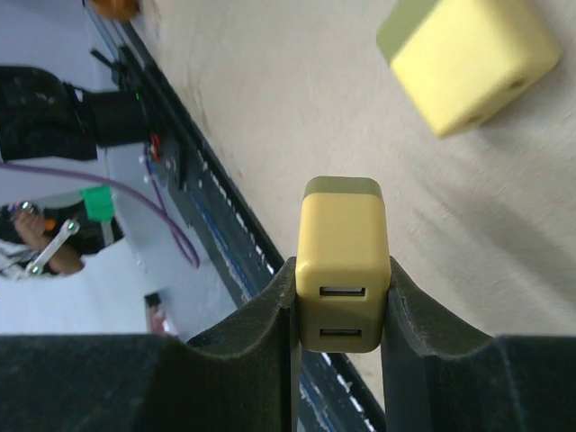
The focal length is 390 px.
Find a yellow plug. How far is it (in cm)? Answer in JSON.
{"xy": [344, 256], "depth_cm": 10.8}
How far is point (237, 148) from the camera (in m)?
0.319
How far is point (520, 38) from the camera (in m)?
0.104
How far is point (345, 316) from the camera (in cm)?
11.4
